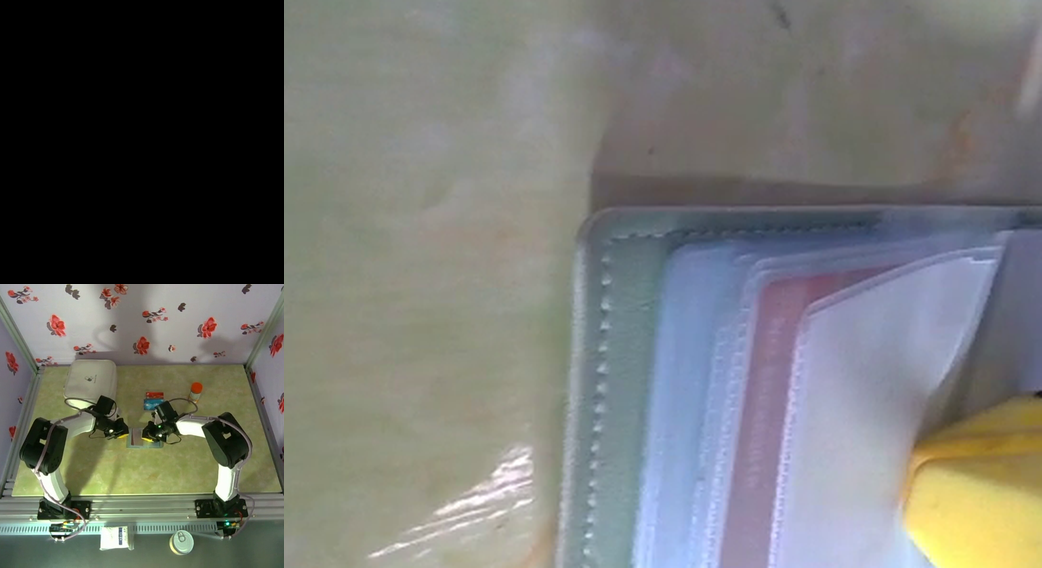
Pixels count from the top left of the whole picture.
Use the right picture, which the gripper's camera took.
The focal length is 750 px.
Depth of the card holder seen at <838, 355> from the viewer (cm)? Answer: 12.2
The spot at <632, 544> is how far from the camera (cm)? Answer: 11.4
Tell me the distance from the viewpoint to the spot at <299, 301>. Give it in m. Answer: 0.083
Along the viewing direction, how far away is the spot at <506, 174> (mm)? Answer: 93
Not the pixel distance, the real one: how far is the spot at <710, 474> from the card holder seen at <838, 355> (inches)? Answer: 1.1
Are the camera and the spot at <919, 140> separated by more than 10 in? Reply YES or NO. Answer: NO.
